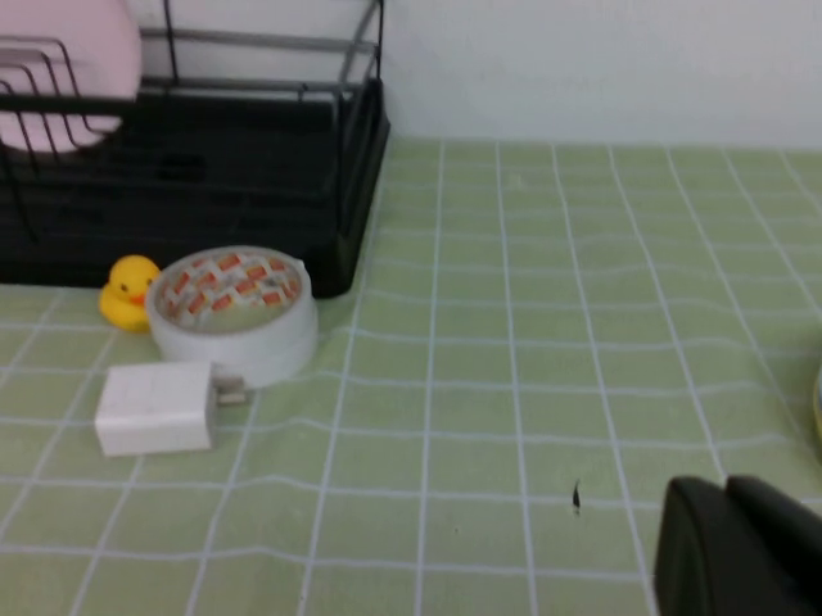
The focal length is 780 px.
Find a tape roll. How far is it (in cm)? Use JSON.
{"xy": [233, 307], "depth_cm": 48.2}
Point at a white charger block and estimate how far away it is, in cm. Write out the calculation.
Position in the image: (156, 410)
Edges: (152, 363), (159, 452)
Apparent size = √((159 − 152)² + (452 − 363)²) = 89 px
Physical size ≈ 4.4 cm
Distance from the camera = focal length × physical size ÷ apparent size = 780 × 4.4 ÷ 89 = 38.6 cm
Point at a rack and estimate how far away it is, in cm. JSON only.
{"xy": [215, 161], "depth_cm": 59.5}
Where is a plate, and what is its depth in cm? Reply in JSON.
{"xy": [44, 32], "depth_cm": 59.1}
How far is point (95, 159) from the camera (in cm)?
58.9
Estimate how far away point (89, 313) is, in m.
0.459
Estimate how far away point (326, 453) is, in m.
0.384
